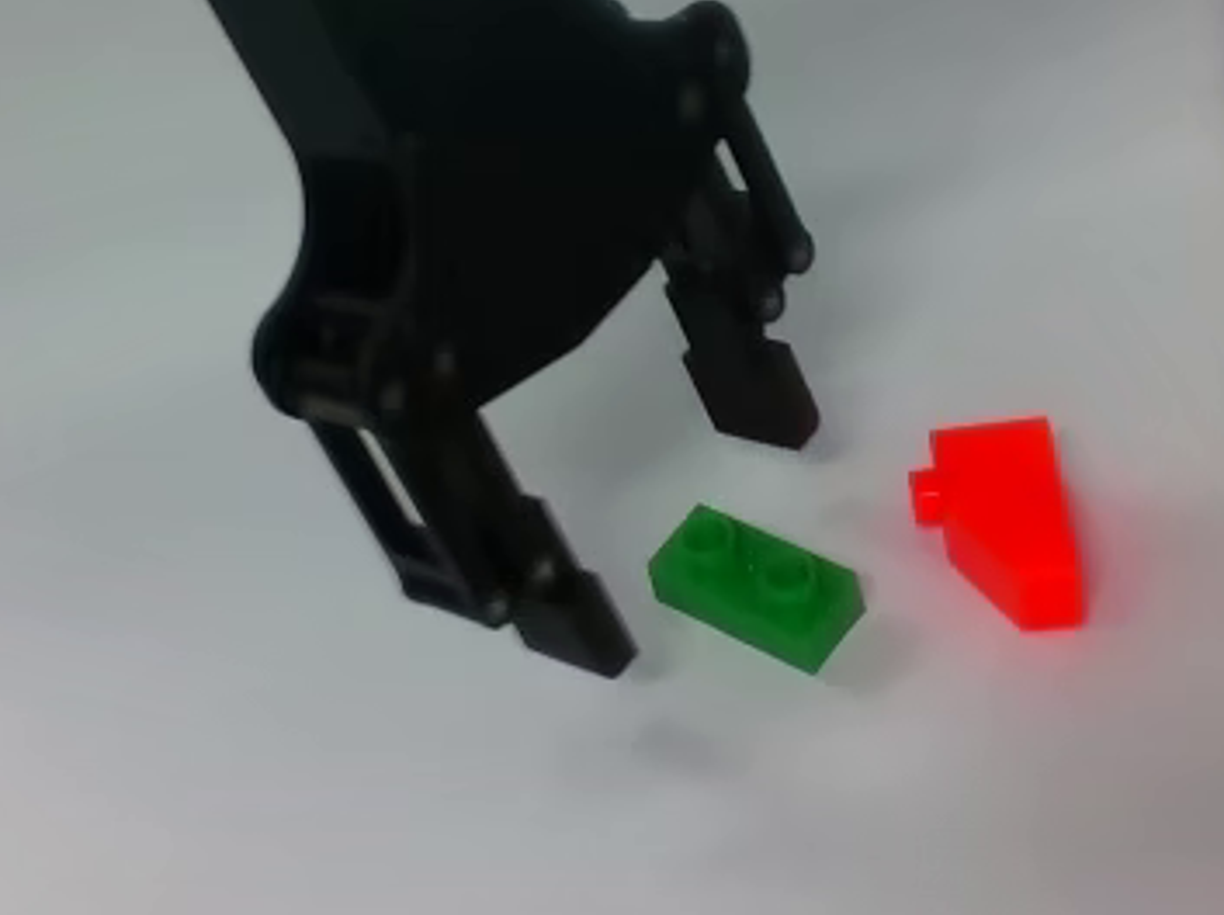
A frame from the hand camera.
1. So how long's the green block seen at (757, 587)? Roughly is fine.
32 mm
2. Give an estimate of the overall length of the red block seen at (1003, 518). Roughly is fine.
33 mm
3. What's the red block seen at (1003, 518)'s width? Roughly is fine.
20 mm
4. For my lab report, what is the width of the green block seen at (757, 587)? Roughly is fine.
17 mm
5. how far between the green block seen at (757, 587) and the red block seen at (1003, 518)
Roughly is fine.
40 mm
6. Compute the depth of the green block seen at (757, 587) in camera coordinates. Roughly is fine.
335 mm
